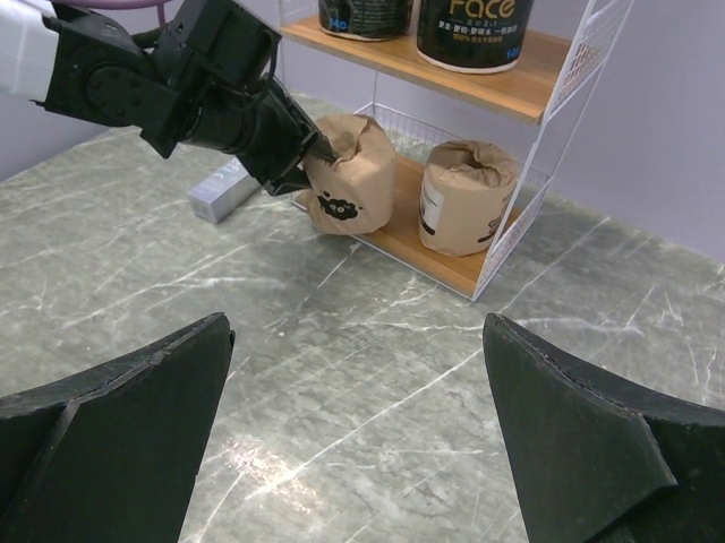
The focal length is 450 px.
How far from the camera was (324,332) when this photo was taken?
513 mm

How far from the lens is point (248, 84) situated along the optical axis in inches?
13.80

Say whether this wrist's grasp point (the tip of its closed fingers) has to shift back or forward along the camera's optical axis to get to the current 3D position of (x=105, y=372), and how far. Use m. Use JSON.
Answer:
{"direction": "back", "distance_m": 0.057}

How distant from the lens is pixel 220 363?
139 mm

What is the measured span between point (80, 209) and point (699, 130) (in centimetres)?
83.2

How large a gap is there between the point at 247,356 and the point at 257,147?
0.731ft

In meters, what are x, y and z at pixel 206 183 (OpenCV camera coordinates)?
(-0.228, -0.118, 0.615)

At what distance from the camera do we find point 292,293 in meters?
0.547

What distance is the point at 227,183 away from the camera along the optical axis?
2.028 ft

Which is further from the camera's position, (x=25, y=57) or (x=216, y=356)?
(x=25, y=57)

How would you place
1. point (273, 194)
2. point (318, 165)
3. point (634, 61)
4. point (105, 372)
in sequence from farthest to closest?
point (634, 61) > point (318, 165) > point (273, 194) > point (105, 372)

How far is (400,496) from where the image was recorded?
1.318 ft

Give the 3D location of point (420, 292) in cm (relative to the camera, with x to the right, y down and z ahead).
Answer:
(6.2, 2.9, 55.9)

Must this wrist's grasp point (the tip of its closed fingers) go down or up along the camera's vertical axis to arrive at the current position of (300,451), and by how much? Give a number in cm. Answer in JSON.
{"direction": "down", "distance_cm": 15.6}

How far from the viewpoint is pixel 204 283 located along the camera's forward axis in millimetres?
550

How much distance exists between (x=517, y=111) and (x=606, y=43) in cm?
16.8

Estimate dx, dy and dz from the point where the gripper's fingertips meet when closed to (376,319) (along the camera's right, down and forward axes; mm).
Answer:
(12, 41, 379)

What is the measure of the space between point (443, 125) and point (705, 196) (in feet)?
1.288

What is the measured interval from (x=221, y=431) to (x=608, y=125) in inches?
24.56

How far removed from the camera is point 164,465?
4.06 inches

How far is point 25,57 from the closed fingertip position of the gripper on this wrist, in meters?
0.278

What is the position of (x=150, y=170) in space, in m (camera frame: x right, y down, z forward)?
(-0.345, -0.155, 0.691)

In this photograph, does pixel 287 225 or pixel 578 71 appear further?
pixel 287 225

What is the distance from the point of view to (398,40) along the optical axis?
456 mm

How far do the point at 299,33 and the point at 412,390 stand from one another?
39.3 cm

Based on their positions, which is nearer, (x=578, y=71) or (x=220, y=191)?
(x=578, y=71)

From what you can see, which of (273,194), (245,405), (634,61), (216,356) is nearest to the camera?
(216,356)
